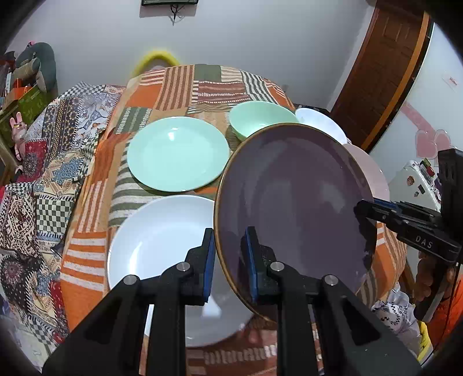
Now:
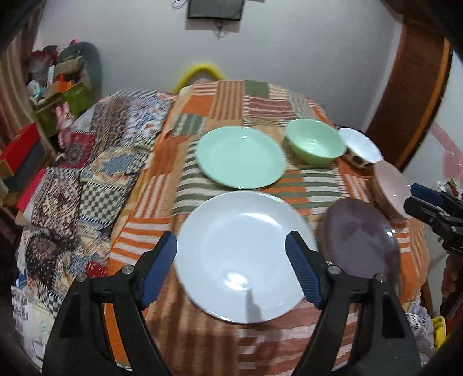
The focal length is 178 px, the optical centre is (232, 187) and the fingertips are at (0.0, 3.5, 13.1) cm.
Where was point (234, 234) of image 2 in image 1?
[165, 247]
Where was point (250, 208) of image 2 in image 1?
[181, 215]
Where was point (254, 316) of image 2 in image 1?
[201, 336]
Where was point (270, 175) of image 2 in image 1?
[211, 170]
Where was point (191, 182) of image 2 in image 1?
[123, 189]
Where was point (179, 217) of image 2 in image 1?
[112, 231]
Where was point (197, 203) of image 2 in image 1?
[127, 213]
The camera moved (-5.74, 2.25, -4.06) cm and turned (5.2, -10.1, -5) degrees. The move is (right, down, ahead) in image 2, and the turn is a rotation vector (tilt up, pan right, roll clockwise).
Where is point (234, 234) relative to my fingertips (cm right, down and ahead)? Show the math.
Match in image 1: (165, 247)
Lens distortion: too large to triangulate
Estimated depth: about 25.5 cm
Right of the camera: about 0.3 cm
Down from the camera: about 6.9 cm
From the fingertips = (right, down, depth) - fingertips = (0.3, 6.9, 25.5) - (0.0, 3.5, 13.1) = (0.3, 3.4, 12.4) cm
Would closing now pinch that exact spot? no
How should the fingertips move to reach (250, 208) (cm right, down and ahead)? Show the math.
Match in image 1: (181, 215)
Lens distortion: small
Corrected for the turn = (181, 215) rotated by (-5.2, 10.1, 5) degrees = (210, 227)
Parallax in x = 210 - 250 = -40 px
Pixels from centre = 210 - 232 = -22 px
Depth = (focal length * move right - pixels from centre * move ahead) / parallax = (178 * (-5.74) - (-22) * (-4.06)) / (-40) = (-1021.72 - 89.32) / (-40) = -1111.04 / (-40) = 27.8 cm
Right of the camera = (x - centre x) * depth / focal length = (250 - 232) * 27.8 / 178 = 2.8 cm
Down from the camera = (y - centre y) * depth / focal length = (208 - 187) * 27.8 / 178 = 3.3 cm
From the fingertips = (right, down, depth) - fingertips = (2.8, 3.3, 27.8) - (0.0, 3.5, 13.1) = (2.8, -0.2, 14.7) cm
Would closing now pinch that exact spot? no
